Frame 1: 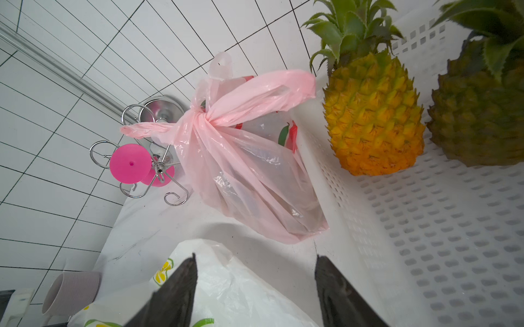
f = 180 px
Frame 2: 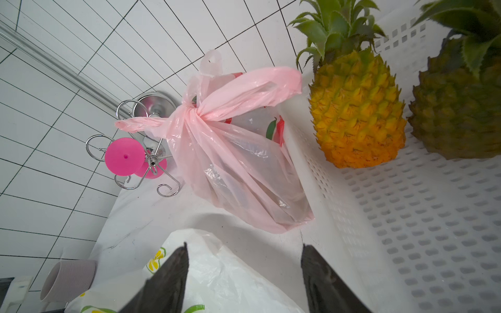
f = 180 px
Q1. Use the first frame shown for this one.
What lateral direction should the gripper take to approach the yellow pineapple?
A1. right

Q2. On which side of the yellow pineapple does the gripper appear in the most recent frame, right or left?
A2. left

